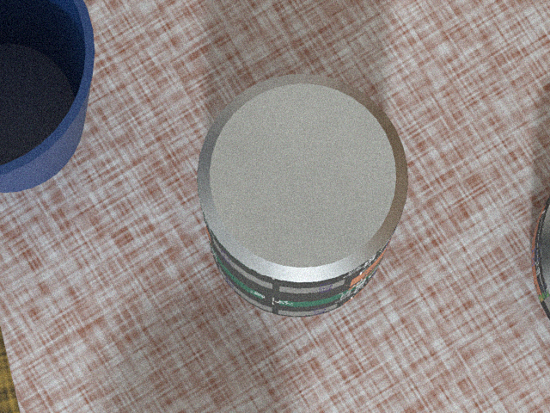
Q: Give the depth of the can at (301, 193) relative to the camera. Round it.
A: About 63cm
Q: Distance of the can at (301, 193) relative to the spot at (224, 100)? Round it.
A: About 14cm
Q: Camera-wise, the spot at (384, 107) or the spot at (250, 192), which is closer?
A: The spot at (250, 192)
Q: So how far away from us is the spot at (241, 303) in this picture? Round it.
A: About 75cm
